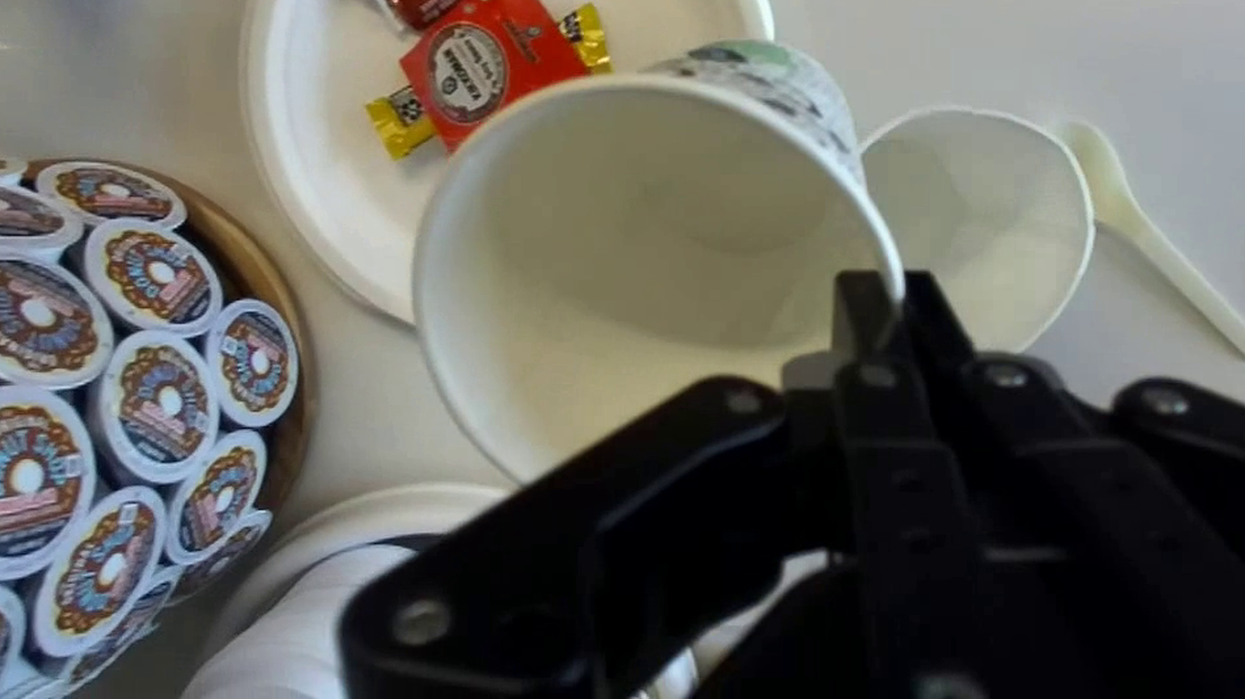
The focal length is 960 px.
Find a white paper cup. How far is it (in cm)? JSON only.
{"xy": [976, 179], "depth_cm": 36.0}
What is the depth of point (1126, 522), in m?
0.091
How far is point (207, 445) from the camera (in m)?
0.332
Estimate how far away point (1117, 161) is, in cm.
41.7
